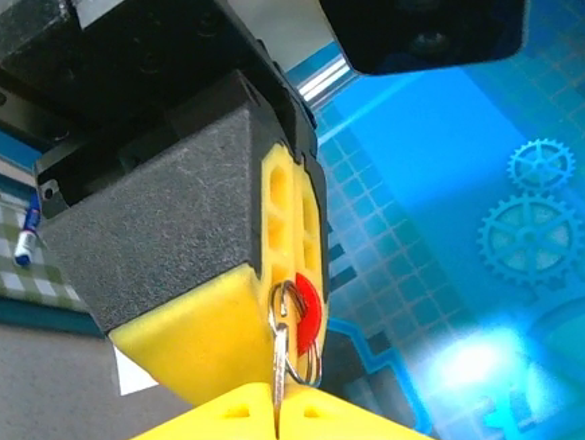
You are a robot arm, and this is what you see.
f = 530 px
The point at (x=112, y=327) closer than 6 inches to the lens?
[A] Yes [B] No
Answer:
[A]
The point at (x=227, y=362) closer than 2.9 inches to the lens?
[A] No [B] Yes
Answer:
[A]
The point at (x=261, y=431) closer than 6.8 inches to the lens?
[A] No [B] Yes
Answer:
[B]
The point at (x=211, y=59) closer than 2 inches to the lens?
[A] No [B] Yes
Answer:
[A]
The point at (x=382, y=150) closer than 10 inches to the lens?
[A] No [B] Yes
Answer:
[A]
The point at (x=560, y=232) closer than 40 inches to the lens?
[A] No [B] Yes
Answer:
[B]
